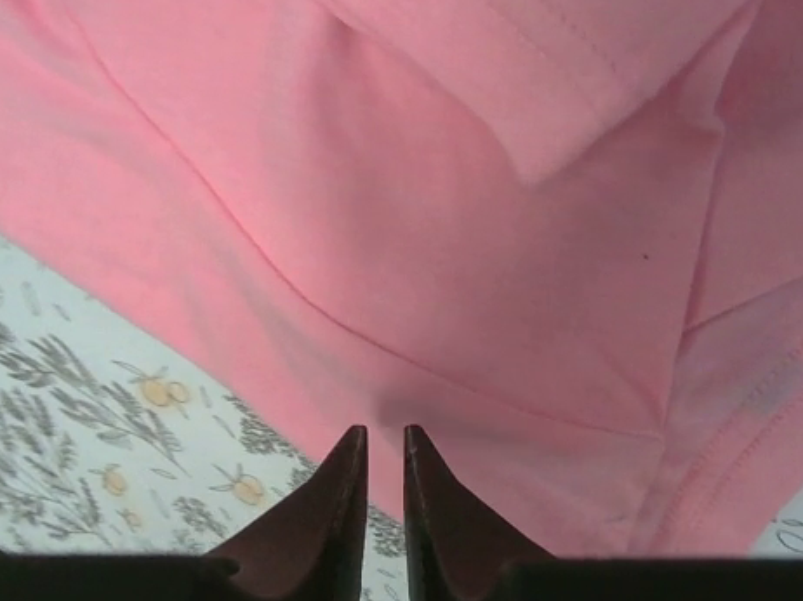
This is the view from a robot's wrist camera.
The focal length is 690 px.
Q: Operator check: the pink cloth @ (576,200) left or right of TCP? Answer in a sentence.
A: To center on the pink cloth @ (576,200), the arm must translate right.
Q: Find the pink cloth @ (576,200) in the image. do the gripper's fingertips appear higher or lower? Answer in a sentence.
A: In the image, the gripper's fingertips appear lower than the pink cloth @ (576,200).
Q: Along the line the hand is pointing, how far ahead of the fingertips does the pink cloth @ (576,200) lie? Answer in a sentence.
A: Ignoring sideways offset, the pink cloth @ (576,200) is ahead of the fingertips along the gripper's axis by 0.038 m.
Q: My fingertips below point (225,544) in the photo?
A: No.
